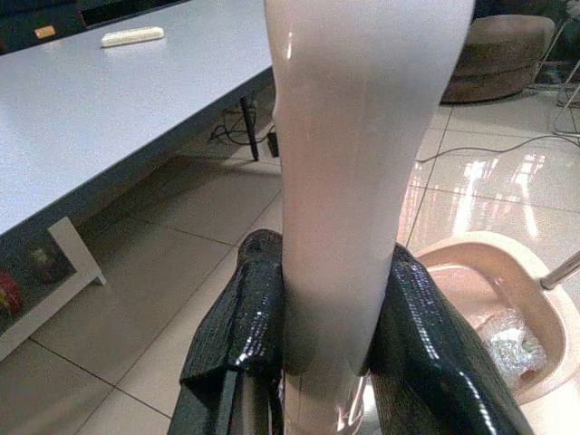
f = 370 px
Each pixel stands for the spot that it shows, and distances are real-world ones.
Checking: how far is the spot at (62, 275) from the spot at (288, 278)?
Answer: 113.9 centimetres.
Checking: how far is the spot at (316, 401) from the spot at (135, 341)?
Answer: 97.1 centimetres.
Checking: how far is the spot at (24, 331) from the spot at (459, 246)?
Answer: 102.9 centimetres.
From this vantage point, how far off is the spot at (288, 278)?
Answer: 6.9 centimetres.
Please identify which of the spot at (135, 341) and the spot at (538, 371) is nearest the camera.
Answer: The spot at (538, 371).
